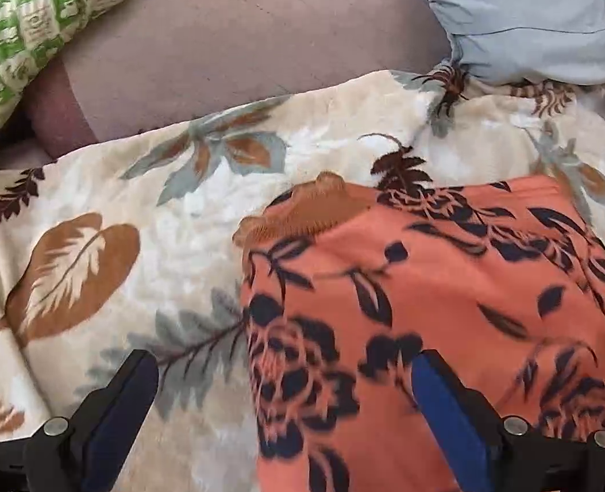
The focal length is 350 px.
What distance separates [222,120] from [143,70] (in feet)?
0.427

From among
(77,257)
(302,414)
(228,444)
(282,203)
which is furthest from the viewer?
(77,257)

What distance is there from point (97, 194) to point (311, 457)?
29.1 centimetres

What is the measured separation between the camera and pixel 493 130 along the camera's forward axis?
0.975ft

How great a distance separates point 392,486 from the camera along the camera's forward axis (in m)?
0.113

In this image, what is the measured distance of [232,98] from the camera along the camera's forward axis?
0.379 meters

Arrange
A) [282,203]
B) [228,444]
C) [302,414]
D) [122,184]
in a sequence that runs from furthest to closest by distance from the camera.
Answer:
[122,184] > [282,203] > [228,444] > [302,414]

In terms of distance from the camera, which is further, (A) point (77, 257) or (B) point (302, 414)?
(A) point (77, 257)

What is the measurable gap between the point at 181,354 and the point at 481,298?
17.7 centimetres

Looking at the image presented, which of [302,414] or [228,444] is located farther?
[228,444]

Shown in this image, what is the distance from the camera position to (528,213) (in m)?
0.213

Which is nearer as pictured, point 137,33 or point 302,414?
point 302,414

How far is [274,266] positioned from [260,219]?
3.9 centimetres

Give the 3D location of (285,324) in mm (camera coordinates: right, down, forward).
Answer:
(-7, 36, 157)

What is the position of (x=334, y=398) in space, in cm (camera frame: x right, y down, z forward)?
(1.3, 6.1, 13.2)

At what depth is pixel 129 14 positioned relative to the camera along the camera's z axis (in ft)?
0.938

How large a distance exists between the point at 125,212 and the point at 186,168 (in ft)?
0.220

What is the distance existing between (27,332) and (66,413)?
3.06 inches

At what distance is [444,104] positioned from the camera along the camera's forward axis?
1.068 feet

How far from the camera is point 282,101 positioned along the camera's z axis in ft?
1.020

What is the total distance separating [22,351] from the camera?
195mm

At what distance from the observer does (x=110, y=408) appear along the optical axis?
0.070 m

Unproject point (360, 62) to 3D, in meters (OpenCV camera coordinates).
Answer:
(0.073, -0.222, 0.383)
